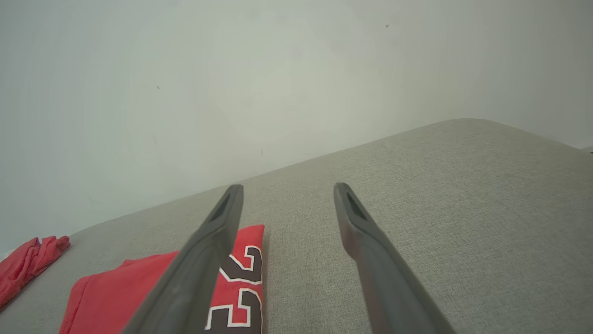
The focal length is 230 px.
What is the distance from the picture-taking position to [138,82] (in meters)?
0.564

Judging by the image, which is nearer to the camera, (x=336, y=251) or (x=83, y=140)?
(x=336, y=251)

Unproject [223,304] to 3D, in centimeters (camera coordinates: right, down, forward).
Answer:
(-6.0, 9.9, 18.2)

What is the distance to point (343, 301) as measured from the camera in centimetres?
19.0

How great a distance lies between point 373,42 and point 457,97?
0.258 meters

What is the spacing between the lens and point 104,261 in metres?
0.354

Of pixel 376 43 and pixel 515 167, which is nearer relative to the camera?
pixel 515 167

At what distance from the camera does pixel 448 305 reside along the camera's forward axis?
164mm

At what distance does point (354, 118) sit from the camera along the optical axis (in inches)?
23.36

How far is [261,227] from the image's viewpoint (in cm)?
26.3

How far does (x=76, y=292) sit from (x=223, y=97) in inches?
19.11

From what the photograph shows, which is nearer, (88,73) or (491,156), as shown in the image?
(491,156)

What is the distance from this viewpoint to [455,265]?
0.186 meters

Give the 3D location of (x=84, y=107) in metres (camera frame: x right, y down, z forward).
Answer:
(-0.578, -0.206, 0.591)

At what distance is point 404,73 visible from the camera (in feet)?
1.792

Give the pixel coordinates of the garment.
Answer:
(138,297)

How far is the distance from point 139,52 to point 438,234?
2.338 feet

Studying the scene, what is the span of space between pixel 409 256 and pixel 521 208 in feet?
0.402
